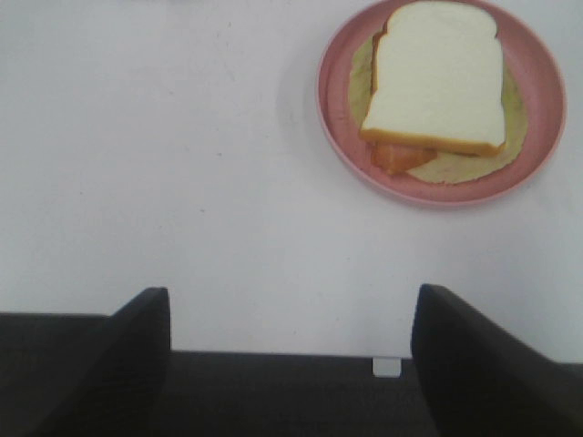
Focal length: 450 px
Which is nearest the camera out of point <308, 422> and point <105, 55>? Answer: Point <308, 422>.
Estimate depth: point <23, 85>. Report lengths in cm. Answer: 44.5 cm.
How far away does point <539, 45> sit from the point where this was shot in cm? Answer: 39.6 cm.
